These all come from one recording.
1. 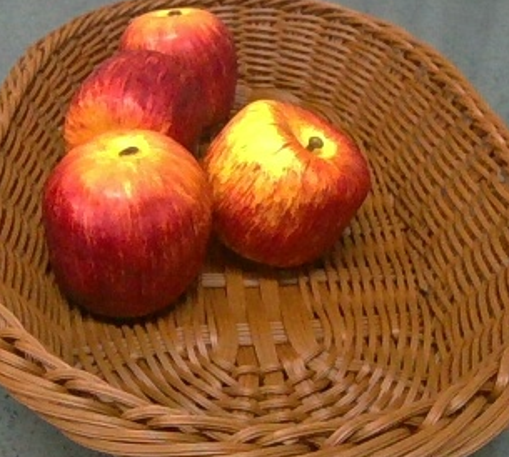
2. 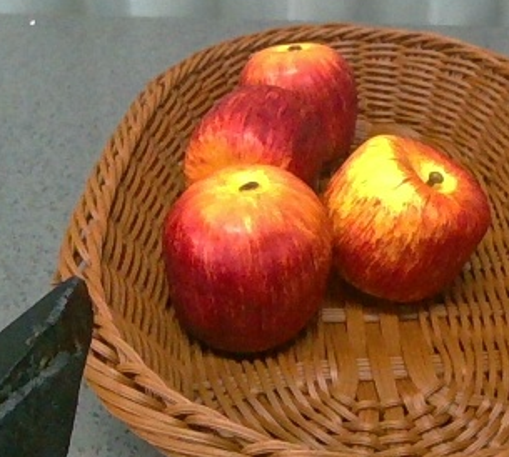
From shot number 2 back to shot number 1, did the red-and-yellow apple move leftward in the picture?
Yes.
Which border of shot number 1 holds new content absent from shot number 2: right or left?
Right.
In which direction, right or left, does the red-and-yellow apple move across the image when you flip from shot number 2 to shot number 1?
Left.
